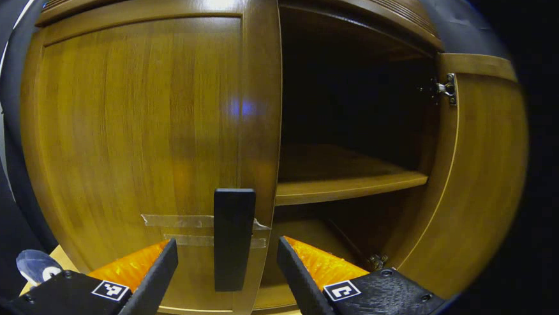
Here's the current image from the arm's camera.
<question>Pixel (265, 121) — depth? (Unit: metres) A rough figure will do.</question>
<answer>0.16 m.</answer>
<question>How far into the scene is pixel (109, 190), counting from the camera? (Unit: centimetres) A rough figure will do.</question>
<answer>Estimated at 14 cm.</answer>
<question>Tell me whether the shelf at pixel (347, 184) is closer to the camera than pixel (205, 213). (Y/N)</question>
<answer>N</answer>
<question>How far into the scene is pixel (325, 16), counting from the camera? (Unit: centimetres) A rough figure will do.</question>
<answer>Its depth is about 16 cm.</answer>
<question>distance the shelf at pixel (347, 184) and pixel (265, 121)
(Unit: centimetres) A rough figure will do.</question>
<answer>roughly 12 cm</answer>
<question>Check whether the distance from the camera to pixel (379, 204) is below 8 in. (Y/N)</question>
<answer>N</answer>
